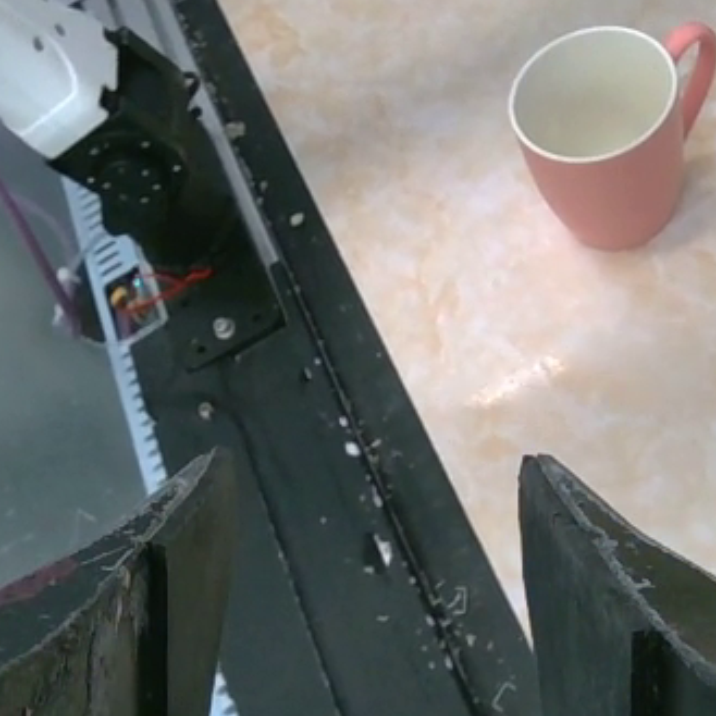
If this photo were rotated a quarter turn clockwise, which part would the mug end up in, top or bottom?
Bottom.
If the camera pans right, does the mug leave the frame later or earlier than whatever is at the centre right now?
Later.
